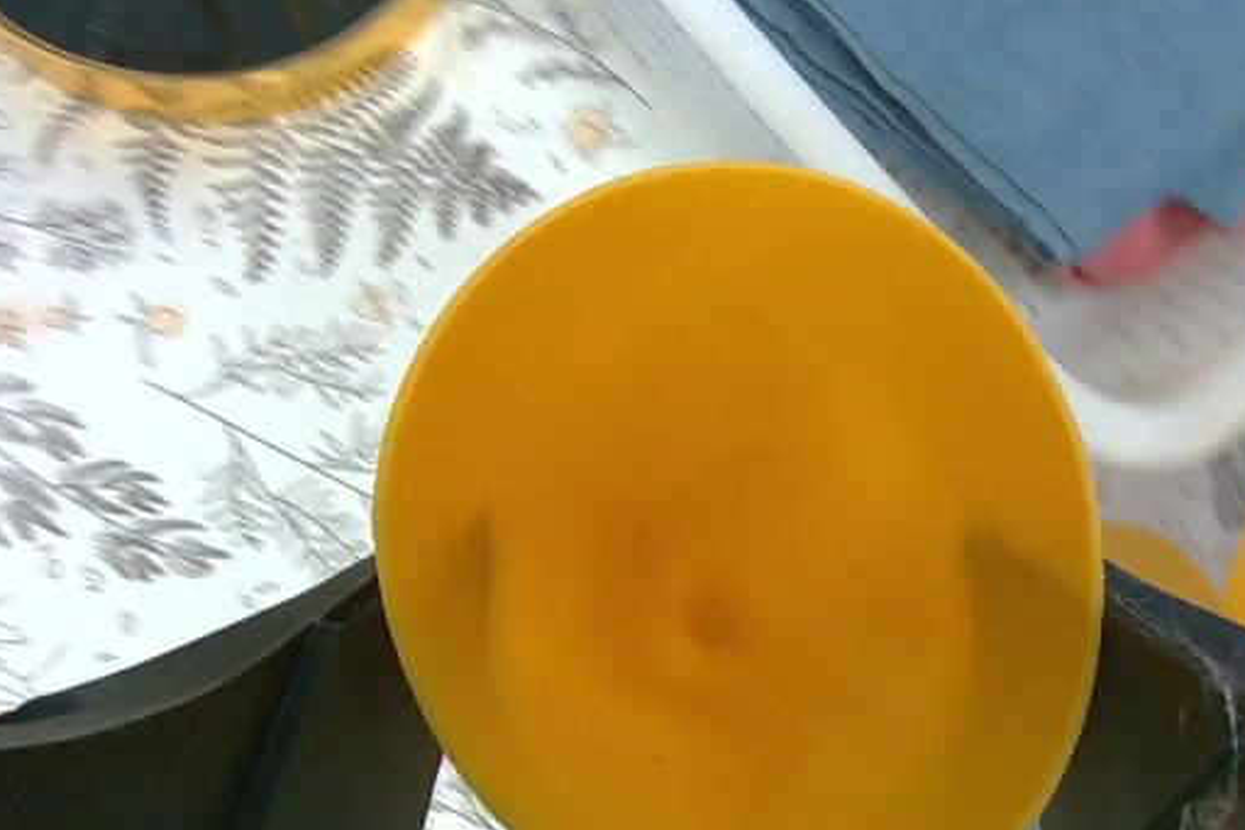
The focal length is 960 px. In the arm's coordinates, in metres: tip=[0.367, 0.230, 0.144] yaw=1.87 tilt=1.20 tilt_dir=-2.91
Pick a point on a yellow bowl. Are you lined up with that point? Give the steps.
Yellow bowl: at (738, 513)
Going straight down, the gripper lands at: (734, 533)
Error right in the image ≈ -0.002 m
Error up in the image ≈ 0.000 m
Image right, in the arm's axes = (cos(yaw), sin(yaw)) = (cos(1.87), sin(1.87)) = (-0.295, 0.956)
Image up, in the arm's axes = (-sin(yaw), cos(yaw)) = (-0.956, -0.295)
Move = error right · image right + error up · image up = -0.002 · (-0.295, 0.956) + 0.000 · (-0.956, -0.295) = (0.001, -0.002) m
New position = tip + move = (0.367, 0.230) + (0.001, -0.002) = (0.368, 0.228) m
Distance to move = √(0.001² + (-0.002)²) = 0.002 m
Lined up (within 0.02 m)? 0.002 < 0.02, so yes
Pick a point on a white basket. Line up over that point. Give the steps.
White basket: at (1165, 364)
Going straight down, the gripper lands at: (734, 533)
Error right in the image ≈ 0.122 m
Error up in the image ≈ 0.059 m
Image right, in the arm's axes = (cos(yaw), sin(yaw)) = (cos(1.87), sin(1.87)) = (-0.295, 0.956)
Image up, in the arm's axes = (-sin(yaw), cos(yaw)) = (-0.956, -0.295)
Move = error right · image right + error up · image up = 0.122 · (-0.295, 0.956) + 0.059 · (-0.956, -0.295) = (-0.092, 0.099) m
New position = tip + move = (0.367, 0.230) + (-0.092, 0.099) = (0.275, 0.329) m
Distance to move = √((-0.092)² + 0.099²) = 0.135 m
Lined up already (within 0.02 m)? 0.135 ≥ 0.02, so no
